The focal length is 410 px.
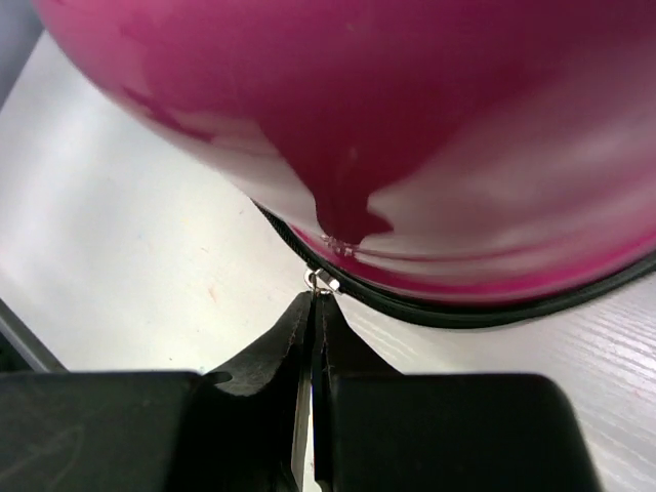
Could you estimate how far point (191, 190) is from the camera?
34.2 cm

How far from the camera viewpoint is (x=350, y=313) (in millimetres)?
256

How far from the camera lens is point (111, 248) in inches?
14.45

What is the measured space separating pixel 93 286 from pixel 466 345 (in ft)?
1.06

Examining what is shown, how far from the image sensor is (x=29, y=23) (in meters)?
0.52

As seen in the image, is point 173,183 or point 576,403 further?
point 173,183

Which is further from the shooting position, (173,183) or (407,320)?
(173,183)

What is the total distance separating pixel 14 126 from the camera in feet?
1.63

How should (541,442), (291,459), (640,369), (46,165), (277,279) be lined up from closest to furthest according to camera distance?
(541,442) < (291,459) < (640,369) < (277,279) < (46,165)

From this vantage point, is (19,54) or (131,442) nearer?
(131,442)

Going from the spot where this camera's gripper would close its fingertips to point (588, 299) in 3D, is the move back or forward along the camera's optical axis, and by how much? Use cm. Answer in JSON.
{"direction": "forward", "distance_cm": 5.5}

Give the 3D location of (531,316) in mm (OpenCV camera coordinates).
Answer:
(106, 35, 212)

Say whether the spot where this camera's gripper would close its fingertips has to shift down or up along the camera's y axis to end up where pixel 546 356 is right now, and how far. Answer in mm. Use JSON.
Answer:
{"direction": "down", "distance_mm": 36}

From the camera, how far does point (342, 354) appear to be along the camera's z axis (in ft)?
0.29

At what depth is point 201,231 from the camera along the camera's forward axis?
32.6 centimetres

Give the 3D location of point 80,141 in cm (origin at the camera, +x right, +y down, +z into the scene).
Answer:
(-26.7, -11.5, 42.9)

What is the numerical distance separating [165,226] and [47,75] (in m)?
0.32

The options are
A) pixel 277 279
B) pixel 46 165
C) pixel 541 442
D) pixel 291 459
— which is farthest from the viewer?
pixel 46 165

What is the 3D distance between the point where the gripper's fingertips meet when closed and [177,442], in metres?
0.12

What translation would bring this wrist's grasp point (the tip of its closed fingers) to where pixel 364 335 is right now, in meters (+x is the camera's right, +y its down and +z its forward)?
(0.026, 0.034, 0.100)

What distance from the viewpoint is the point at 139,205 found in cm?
36.5

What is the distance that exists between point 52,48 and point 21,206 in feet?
0.70

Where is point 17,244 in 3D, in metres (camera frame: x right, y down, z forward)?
(-0.337, -0.005, 0.433)

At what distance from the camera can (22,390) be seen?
0.03m

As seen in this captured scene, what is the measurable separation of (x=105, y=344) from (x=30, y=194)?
0.23 m

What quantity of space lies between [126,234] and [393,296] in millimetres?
255

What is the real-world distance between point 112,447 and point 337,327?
0.258 ft
